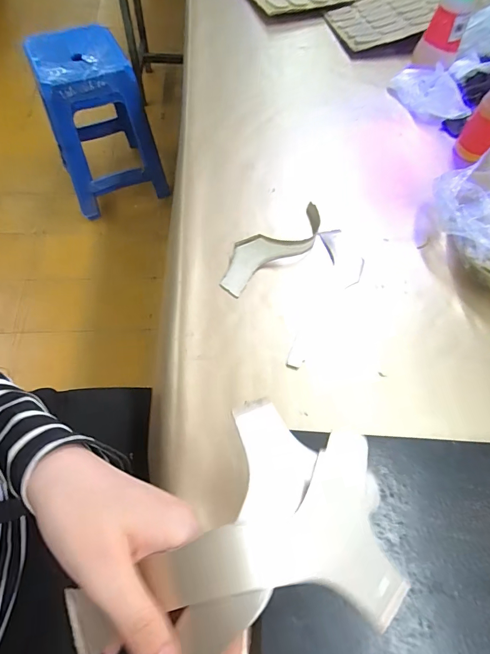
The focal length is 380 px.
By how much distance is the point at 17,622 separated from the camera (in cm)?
41.6

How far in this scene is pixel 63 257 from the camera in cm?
126.6

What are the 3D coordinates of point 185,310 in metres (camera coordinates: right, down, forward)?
(-0.066, -0.018, 0.422)

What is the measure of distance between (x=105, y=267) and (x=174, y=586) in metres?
1.189

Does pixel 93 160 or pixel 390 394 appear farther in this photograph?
pixel 93 160

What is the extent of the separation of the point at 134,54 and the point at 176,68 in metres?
0.173

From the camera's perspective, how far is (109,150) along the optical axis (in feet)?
4.700

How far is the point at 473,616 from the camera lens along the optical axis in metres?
0.286

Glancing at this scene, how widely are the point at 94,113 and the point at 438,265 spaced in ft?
4.022

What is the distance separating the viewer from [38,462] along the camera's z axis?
205 millimetres

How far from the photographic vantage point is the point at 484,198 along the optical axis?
452 millimetres

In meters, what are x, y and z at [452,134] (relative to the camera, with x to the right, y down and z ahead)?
(0.305, -0.282, 0.551)

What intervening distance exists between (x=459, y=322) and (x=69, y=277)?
1154 mm

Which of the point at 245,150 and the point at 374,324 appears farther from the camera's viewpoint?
the point at 245,150

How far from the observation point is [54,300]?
119.8cm

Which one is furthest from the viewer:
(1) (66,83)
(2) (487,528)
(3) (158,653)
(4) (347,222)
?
(1) (66,83)

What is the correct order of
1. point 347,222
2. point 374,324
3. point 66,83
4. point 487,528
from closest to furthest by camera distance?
point 487,528 → point 374,324 → point 347,222 → point 66,83

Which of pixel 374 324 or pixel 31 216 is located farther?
pixel 31 216

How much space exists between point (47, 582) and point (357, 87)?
81.3 cm

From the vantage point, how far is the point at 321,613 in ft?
0.936

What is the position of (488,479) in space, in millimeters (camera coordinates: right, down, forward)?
(213, 133, 329)

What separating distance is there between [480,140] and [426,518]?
1.560 ft

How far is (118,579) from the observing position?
6.95 inches
